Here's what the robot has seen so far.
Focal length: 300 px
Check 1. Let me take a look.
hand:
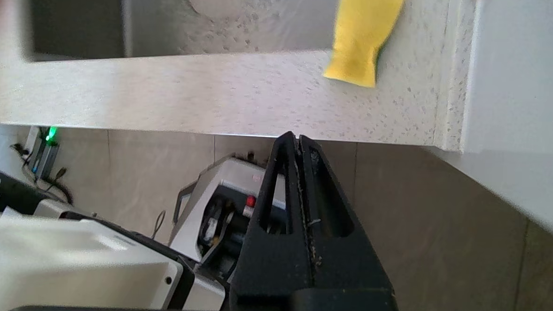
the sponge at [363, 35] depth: 310 mm
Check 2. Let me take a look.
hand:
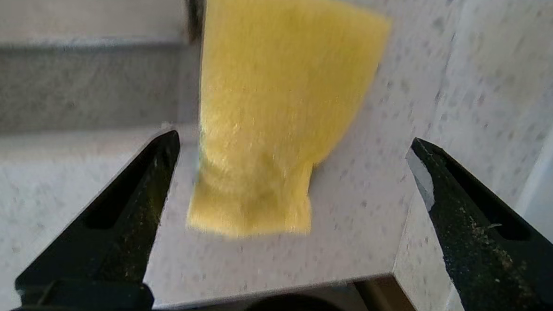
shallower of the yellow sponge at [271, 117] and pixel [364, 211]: the yellow sponge at [271, 117]
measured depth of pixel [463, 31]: 136 mm
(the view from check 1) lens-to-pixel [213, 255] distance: 1149 mm
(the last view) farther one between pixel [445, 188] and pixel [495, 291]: pixel [445, 188]
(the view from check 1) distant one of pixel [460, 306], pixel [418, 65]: pixel [460, 306]
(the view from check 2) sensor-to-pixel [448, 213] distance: 89 mm
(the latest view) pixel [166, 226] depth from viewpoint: 146 mm
